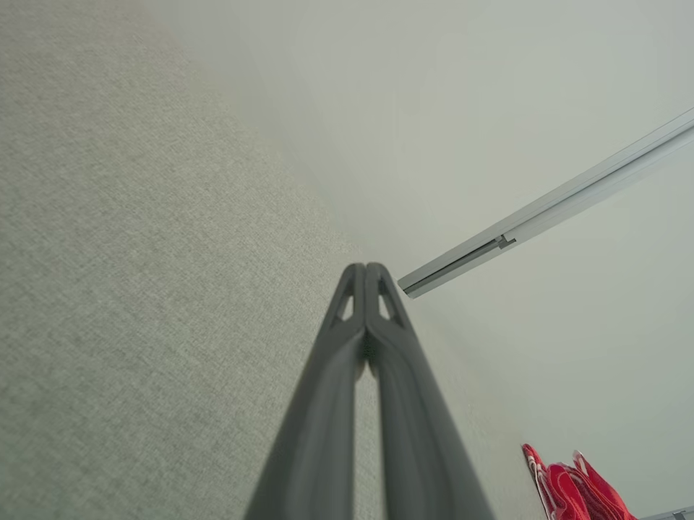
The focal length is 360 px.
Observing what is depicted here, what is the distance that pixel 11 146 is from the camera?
185 millimetres

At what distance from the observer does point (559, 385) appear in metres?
0.85

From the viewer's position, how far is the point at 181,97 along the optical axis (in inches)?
12.67

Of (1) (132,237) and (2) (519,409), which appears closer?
(1) (132,237)

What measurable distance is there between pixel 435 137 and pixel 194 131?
1.513 feet

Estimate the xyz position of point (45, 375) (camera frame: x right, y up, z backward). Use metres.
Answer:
(-0.123, -0.047, -0.151)

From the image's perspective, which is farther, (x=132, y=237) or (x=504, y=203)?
(x=504, y=203)

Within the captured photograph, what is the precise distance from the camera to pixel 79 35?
0.26 metres

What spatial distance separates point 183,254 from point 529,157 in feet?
2.03

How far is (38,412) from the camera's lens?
14.4 centimetres

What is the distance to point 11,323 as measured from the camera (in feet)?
0.49

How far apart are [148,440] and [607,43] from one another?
75.1cm

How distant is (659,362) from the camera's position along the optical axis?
2.504ft

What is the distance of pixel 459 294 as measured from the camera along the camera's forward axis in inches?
31.20

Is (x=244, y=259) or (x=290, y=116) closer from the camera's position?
(x=244, y=259)

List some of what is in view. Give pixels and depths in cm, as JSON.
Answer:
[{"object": "garment", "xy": [577, 492], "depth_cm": 46.6}]

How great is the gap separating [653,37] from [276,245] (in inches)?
26.43

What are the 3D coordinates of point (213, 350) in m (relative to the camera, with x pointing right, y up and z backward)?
(-0.076, -0.052, -0.211)
